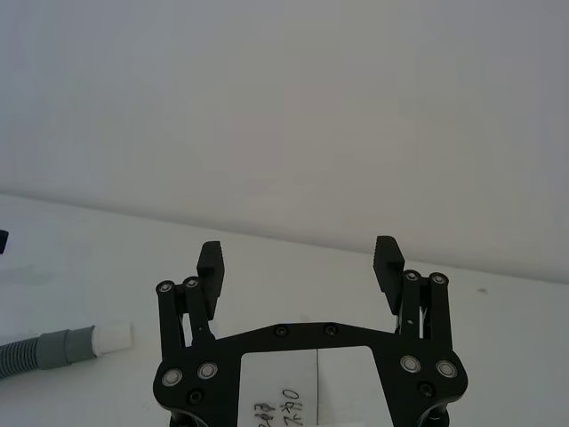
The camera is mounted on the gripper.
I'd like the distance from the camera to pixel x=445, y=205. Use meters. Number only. 0.417
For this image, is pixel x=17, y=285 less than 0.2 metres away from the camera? No
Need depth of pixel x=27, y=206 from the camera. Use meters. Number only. 0.492
